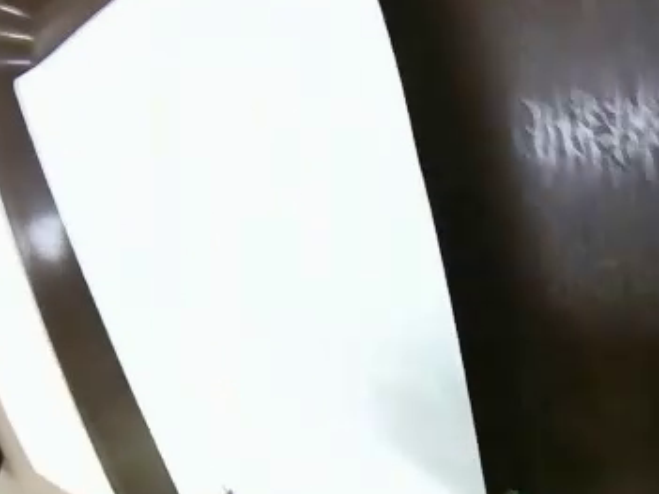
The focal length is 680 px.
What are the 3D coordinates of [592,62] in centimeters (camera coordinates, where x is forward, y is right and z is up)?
(11.1, 4.6, 3.4)

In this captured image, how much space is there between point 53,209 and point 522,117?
0.729ft

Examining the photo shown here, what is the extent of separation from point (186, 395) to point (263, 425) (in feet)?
0.153

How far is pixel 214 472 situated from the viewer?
0.269 metres

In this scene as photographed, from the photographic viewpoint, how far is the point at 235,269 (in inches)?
8.06

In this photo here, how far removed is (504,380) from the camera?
14.8 centimetres

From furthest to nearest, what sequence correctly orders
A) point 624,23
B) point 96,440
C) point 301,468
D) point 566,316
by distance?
1. point 96,440
2. point 301,468
3. point 566,316
4. point 624,23

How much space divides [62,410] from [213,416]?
0.214 metres

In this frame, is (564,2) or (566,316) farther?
(566,316)

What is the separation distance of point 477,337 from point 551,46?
0.219 feet

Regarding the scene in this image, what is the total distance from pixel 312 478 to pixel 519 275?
0.117 m

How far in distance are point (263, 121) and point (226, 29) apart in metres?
0.027

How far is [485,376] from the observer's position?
0.151m

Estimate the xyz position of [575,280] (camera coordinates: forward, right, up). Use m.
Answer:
(0.128, 0.048, -0.006)

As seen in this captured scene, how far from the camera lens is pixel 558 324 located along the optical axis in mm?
134

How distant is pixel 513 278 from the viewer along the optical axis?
0.138m

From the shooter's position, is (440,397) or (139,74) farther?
(139,74)

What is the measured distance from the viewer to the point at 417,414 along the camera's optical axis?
17.1cm

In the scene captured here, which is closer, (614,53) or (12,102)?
(614,53)

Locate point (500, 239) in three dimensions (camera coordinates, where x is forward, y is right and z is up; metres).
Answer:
(0.137, 0.035, 0.002)

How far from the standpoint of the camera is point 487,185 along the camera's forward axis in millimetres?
135

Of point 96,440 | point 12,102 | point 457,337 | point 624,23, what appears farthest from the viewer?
point 96,440

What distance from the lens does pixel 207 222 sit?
0.207 meters
